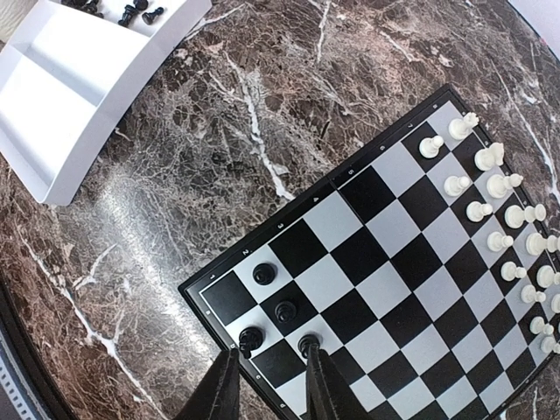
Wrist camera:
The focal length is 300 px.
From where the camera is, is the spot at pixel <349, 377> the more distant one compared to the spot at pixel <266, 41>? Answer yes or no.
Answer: no
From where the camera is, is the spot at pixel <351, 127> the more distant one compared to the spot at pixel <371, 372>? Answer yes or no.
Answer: yes
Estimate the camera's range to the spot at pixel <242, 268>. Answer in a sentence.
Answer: The picture puts the spot at pixel <242, 268> at a depth of 8.5 in.
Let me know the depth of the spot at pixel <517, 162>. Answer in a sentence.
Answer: From the lens, the spot at pixel <517, 162> is about 8.4 in away.
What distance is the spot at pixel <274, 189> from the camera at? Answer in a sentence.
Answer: In this image, the depth of the spot at pixel <274, 189> is roughly 9.3 in.
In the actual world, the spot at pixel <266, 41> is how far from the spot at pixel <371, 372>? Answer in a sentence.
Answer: The spot at pixel <266, 41> and the spot at pixel <371, 372> are 11.6 in apart.
